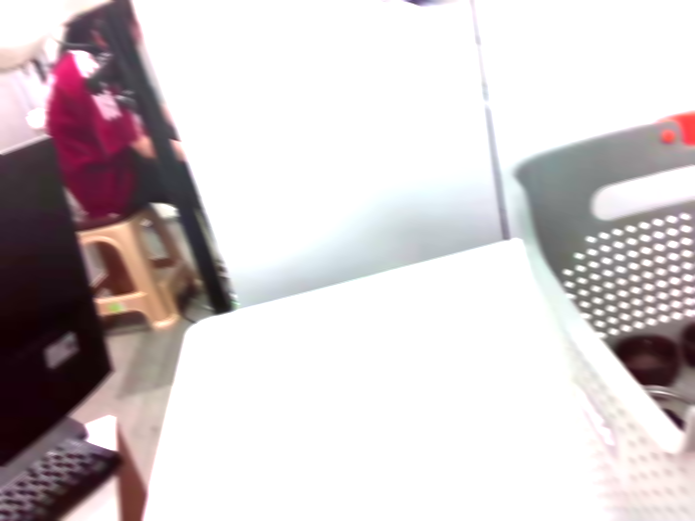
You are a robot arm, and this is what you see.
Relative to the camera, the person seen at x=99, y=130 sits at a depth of 211.3 cm.
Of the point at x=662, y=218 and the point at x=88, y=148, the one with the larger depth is the point at x=88, y=148.
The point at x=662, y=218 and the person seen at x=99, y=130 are 196.8 cm apart.
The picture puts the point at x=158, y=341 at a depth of 233.5 cm.
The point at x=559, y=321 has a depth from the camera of 35.1 cm.
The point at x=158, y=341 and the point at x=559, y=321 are 215.3 cm apart.
